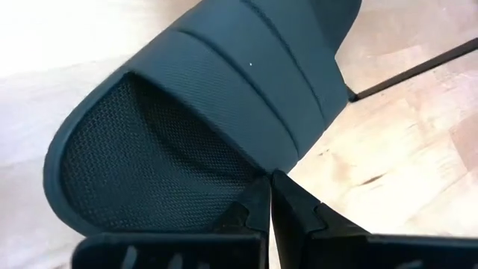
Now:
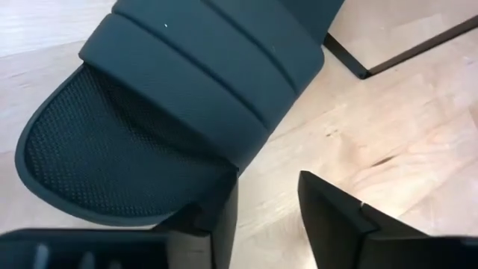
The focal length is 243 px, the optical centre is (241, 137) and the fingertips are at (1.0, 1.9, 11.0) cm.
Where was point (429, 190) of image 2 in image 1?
[415, 208]
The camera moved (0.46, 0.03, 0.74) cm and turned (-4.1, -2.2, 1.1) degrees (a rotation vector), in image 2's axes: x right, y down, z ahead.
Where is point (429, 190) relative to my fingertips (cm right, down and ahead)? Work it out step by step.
Same point in image 1: (415, 208)
Lens distortion: small
Without the rotation = (415, 208) rotated by (4.1, 2.2, -1.1) degrees = (427, 188)
Shift in x = 427 - 429 = -2 px, too small to triangulate
Estimated depth: about 21.5 cm
Right of the camera: about 16.9 cm
Down from the camera: about 4.8 cm
From the fingertips = (right, down, depth) - fingertips = (16.9, 4.8, 21.5) - (1.0, 1.9, 11.0) = (15.9, 2.9, 10.5) cm
Between the fingers? no
